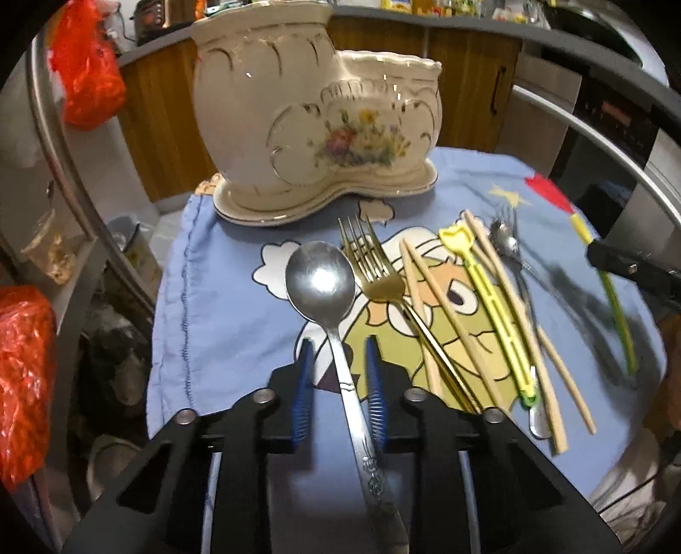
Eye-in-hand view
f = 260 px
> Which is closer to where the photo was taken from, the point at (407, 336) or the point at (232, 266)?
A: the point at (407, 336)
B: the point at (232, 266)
A
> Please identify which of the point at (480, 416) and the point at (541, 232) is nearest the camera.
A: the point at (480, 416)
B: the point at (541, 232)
A
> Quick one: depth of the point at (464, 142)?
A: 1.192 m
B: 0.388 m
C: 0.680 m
C
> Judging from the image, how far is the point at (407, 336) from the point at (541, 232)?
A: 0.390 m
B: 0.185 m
B
